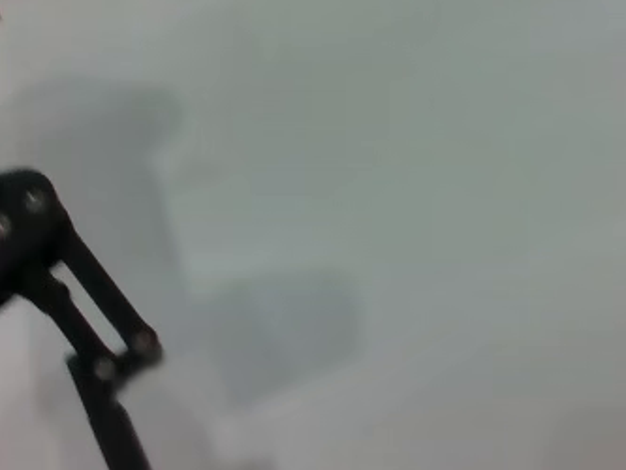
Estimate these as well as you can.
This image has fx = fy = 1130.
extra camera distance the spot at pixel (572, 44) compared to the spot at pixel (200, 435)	14 centimeters
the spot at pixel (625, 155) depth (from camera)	48 centimeters
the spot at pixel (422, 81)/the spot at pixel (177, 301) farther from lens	The spot at pixel (422, 81)
